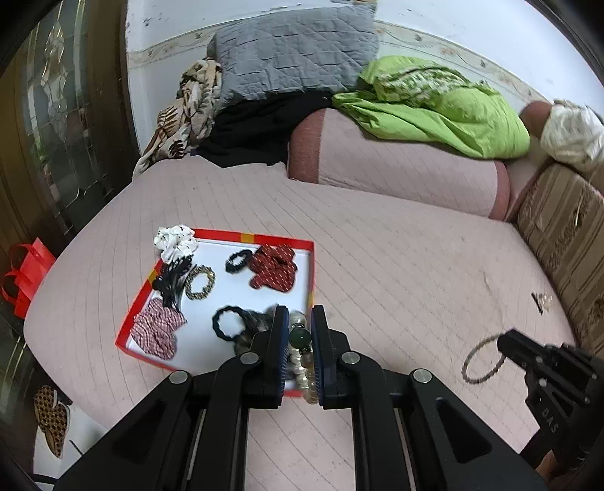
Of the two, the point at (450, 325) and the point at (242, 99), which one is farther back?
the point at (242, 99)
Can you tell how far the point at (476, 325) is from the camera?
approx. 12.5 inches
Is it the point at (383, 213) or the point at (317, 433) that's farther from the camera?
the point at (383, 213)
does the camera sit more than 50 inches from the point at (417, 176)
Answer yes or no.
no
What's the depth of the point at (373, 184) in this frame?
approx. 25.5 inches
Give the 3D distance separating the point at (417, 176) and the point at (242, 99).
approx. 24.5 inches
